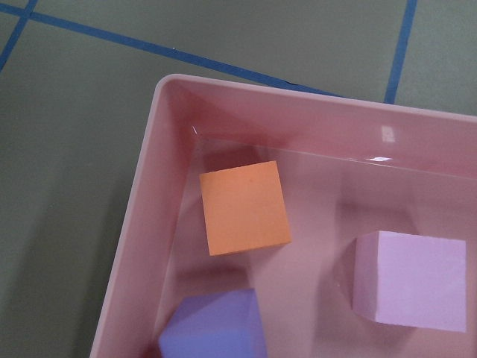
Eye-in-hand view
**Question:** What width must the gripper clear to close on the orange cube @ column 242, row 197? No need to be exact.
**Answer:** Around 6 centimeters.

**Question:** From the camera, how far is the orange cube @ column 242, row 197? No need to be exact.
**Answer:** Around 27 centimeters.

